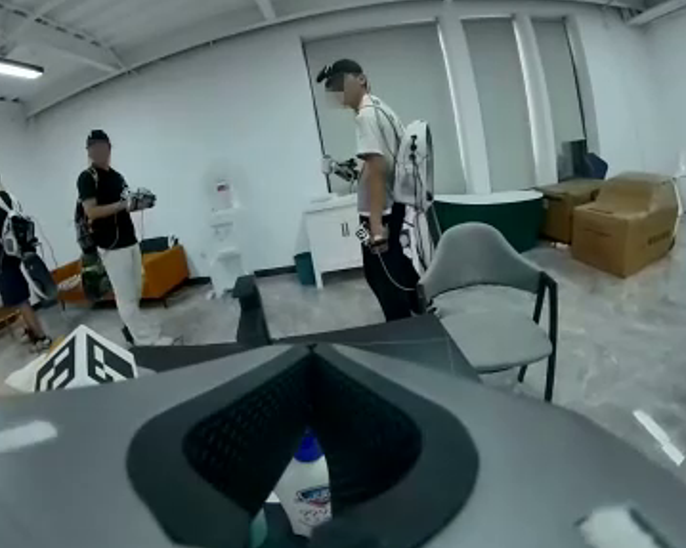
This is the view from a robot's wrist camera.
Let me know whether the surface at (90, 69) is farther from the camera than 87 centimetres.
yes
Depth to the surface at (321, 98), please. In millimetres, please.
2570 millimetres
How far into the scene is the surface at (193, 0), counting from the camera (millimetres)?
1590 millimetres
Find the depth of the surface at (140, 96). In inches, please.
92.2 inches
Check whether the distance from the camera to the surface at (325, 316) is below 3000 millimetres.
yes
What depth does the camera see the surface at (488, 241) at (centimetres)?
113.9 centimetres
